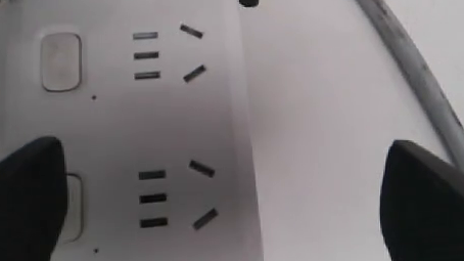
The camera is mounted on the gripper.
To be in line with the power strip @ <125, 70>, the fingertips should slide 1.2 inches left.
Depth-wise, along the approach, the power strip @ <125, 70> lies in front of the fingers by 1.9 inches.
